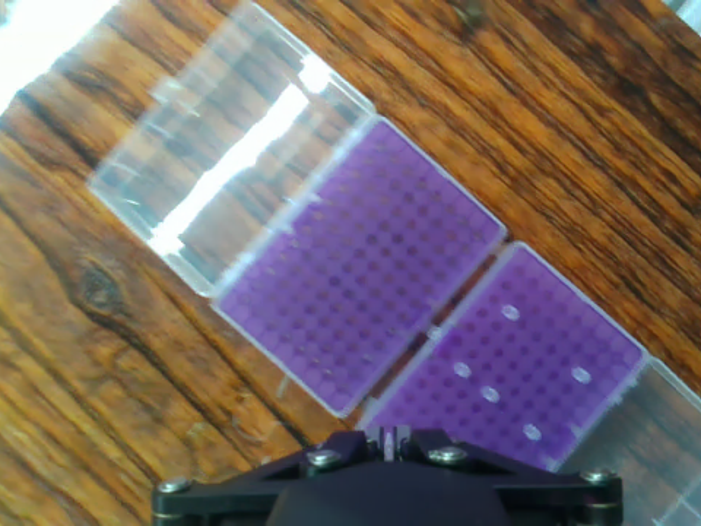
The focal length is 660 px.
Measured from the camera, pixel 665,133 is 347 millimeters away.
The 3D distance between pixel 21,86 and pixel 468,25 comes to 241 millimeters.
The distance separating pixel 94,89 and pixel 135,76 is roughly 23 millimeters.
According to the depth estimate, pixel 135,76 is 363 millimeters from the camera.
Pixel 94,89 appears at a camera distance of 364 millimeters.
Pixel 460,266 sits 339 millimeters from the camera.
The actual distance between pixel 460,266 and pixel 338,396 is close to 93 millimeters.
